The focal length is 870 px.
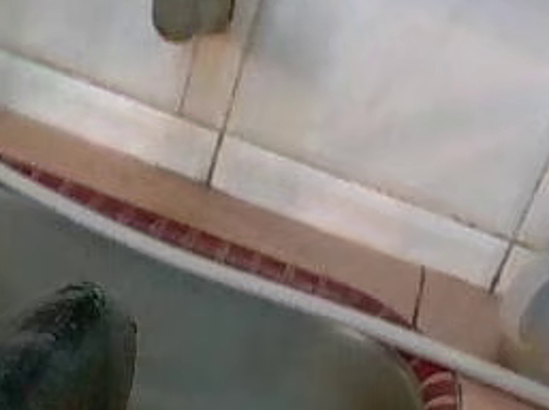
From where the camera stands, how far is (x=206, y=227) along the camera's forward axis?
0.51 metres

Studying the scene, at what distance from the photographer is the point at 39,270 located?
1.644ft

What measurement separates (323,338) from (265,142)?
14.3cm

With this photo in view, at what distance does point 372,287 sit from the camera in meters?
0.50

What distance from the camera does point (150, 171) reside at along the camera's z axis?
0.56 metres

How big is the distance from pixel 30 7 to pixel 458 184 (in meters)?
0.29

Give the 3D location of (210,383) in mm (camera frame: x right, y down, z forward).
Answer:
(-38, 105, 501)

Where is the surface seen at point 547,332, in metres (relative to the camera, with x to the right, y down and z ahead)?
(0.138, 0.064, 0.418)

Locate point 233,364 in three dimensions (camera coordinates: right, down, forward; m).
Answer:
(-0.023, 0.092, 0.493)

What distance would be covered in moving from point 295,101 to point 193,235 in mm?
109

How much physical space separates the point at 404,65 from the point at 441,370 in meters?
0.19

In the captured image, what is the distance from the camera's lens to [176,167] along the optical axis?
1.849 feet

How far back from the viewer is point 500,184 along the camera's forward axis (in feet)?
1.71

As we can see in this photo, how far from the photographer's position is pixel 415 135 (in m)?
0.52

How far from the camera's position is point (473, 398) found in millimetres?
416

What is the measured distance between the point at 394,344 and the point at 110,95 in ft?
0.82

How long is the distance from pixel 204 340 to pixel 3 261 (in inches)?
4.95

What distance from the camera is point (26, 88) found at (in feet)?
1.87
